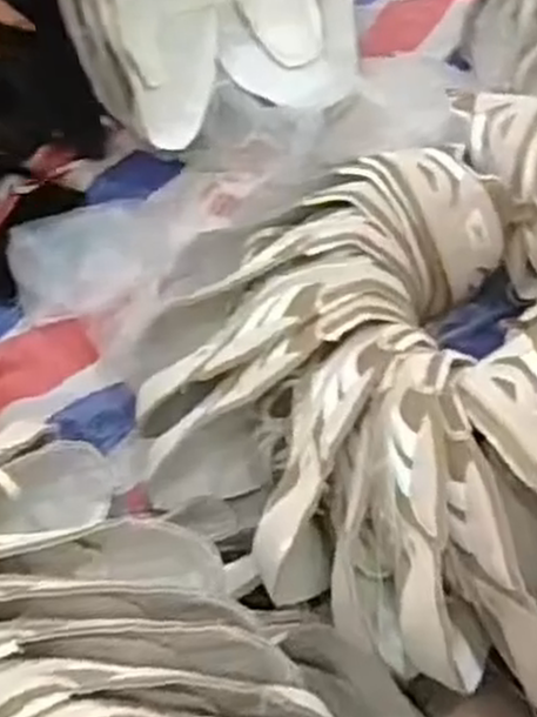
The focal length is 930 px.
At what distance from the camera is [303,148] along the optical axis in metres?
0.93

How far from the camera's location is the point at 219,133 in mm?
1041

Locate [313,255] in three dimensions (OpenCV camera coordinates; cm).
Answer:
(3.8, -8.8, 78.8)

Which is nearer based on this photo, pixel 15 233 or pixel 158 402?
pixel 158 402

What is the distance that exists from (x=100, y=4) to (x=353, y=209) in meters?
0.37

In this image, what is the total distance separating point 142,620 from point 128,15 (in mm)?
700

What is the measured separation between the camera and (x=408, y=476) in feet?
2.17

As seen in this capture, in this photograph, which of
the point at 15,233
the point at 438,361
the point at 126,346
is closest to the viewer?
the point at 438,361

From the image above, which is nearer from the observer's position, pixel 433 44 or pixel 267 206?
pixel 267 206

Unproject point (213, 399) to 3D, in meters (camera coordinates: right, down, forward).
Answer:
(-0.045, 0.032, 0.772)

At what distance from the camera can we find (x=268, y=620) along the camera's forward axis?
2.202 ft

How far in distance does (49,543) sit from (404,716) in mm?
302

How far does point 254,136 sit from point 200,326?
301 mm

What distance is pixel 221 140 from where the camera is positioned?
104.3 centimetres

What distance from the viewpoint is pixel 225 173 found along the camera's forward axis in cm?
102.3

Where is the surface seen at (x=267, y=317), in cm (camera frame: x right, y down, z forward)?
(-0.1, -3.5, 78.5)

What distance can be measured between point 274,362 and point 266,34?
481mm

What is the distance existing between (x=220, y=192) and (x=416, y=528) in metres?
0.48

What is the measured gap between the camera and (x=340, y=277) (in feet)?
2.55

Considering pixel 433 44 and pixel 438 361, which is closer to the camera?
pixel 438 361

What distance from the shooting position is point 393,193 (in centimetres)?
81.6

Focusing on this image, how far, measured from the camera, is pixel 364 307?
79.0 cm

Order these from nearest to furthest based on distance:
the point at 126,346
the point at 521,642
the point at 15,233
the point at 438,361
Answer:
the point at 521,642, the point at 438,361, the point at 126,346, the point at 15,233
